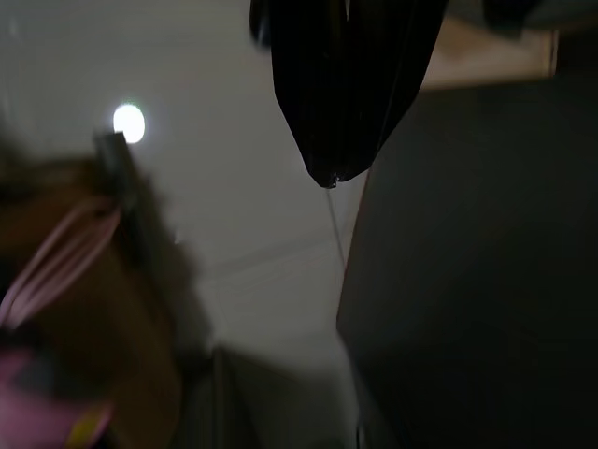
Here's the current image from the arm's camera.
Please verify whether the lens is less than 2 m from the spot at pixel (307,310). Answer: yep
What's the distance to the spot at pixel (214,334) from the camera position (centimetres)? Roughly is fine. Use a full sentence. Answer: Along the camera's viewing axis, the spot at pixel (214,334) is 87 cm out.
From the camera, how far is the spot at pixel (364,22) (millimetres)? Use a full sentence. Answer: From the lens, the spot at pixel (364,22) is about 68 mm away.
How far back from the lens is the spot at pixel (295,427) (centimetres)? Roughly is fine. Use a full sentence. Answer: The distance between the lens and the spot at pixel (295,427) is 100 cm.
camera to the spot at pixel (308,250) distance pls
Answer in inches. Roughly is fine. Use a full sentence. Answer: The spot at pixel (308,250) is at a depth of 34 in.
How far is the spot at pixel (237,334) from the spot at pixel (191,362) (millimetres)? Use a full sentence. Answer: A straight line from the spot at pixel (237,334) to the spot at pixel (191,362) would be 129 mm long.
